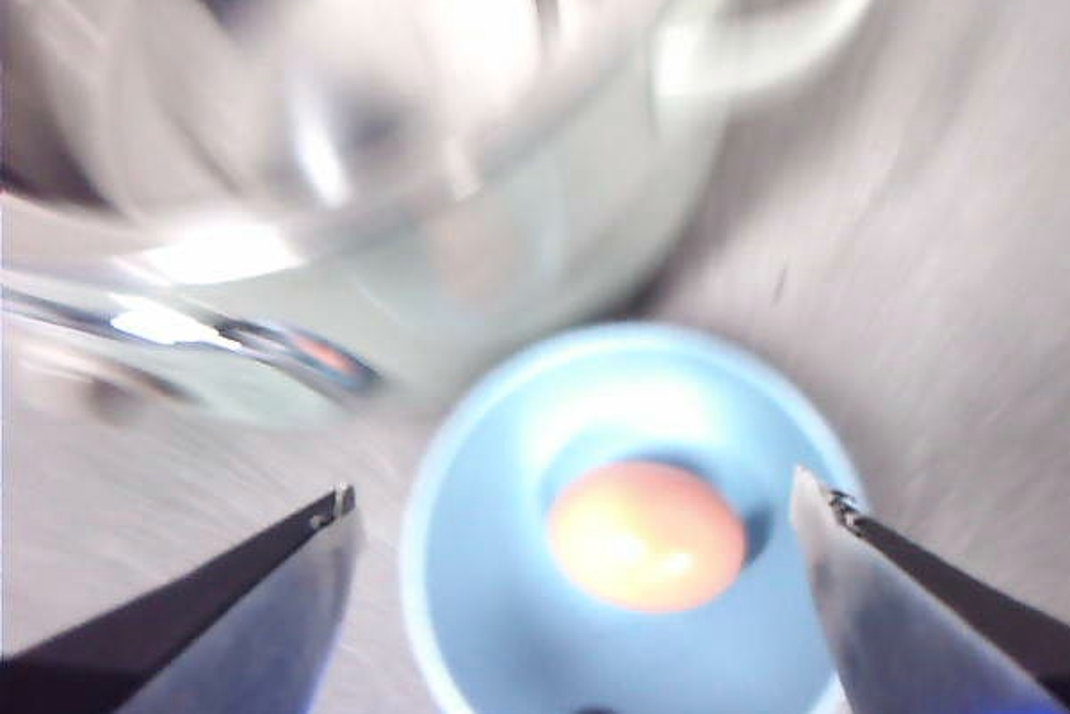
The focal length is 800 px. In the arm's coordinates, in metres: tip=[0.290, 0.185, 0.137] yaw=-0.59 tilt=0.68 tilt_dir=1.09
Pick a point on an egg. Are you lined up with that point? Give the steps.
Egg: at (643, 533)
Where the gripper would land if it went straight down: (608, 546)
Error right in the picture ≈ 0.010 m
Error up in the picture ≈ 0.003 m
Picture right, in the arm's axes = (cos(yaw), sin(yaw)) = (cos(-0.59), sin(-0.59)) = (0.831, -0.556)
Picture up, in the arm's axes = (-sin(yaw), cos(yaw)) = (0.556, 0.831)
Move = error right * picture right + error up * picture up = 0.010 * (0.831, -0.556) + 0.003 * (0.556, 0.831) = (0.010, -0.003) m
Goal = tip + move = (0.290, 0.185) + (0.010, -0.003) = (0.300, 0.182) m
Length of the move = sqrt(0.010^2 + (-0.003)^2) = 0.010 m
Lined up (within 0.02 m)? 0.010 < 0.02, so yes
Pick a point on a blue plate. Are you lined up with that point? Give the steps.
Blue plate: at (725, 679)
Where the gripper would land if it went straight down: (608, 546)
Error right in the picture ≈ 0.032 m
Error up in the picture ≈ -0.035 m
Picture right, in the arm's axes = (cos(yaw), sin(yaw)) = (cos(-0.59), sin(-0.59)) = (0.831, -0.556)
Picture up, in the arm's axes = (-sin(yaw), cos(yaw)) = (0.556, 0.831)
Move = error right * picture right + error up * picture up = 0.032 * (0.831, -0.556) + (-0.035) * (0.556, 0.831) = (0.007, -0.047) m
Goal = tip + move = (0.290, 0.185) + (0.007, -0.047) = (0.297, 0.138) m
Length of the move = sqrt(0.007^2 + (-0.047)^2) = 0.048 m
Lined up (within 0.02 m)? 0.048 >= 0.02, so no
